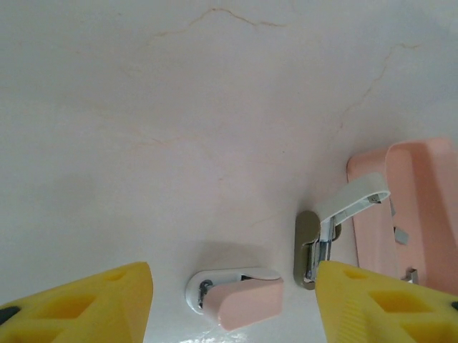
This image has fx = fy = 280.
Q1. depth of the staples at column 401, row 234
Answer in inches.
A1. 11.9 in, roughly.

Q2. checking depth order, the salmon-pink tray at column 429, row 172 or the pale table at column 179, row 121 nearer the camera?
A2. Should be the pale table.

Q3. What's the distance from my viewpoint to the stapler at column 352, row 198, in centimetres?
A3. I'd estimate 19.4 cm.

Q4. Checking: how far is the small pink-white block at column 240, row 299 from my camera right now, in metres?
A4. 0.163 m or so.

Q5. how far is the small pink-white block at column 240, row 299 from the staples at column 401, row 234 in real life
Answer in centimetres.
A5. My estimate is 22.7 cm.

